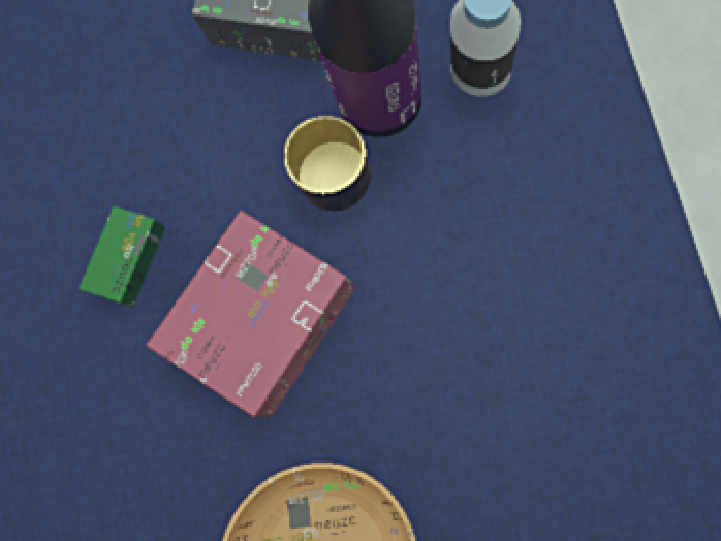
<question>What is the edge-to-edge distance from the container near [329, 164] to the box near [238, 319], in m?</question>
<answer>0.035</answer>
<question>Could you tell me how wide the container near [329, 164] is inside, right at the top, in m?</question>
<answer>0.051</answer>
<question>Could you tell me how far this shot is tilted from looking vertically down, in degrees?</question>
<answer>11</answer>
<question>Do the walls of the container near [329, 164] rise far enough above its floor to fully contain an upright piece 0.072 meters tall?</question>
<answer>No</answer>
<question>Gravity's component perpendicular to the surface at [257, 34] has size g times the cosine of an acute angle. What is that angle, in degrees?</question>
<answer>89</answer>
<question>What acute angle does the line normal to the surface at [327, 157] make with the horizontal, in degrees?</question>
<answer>89</answer>
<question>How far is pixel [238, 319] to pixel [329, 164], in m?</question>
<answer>0.137</answer>
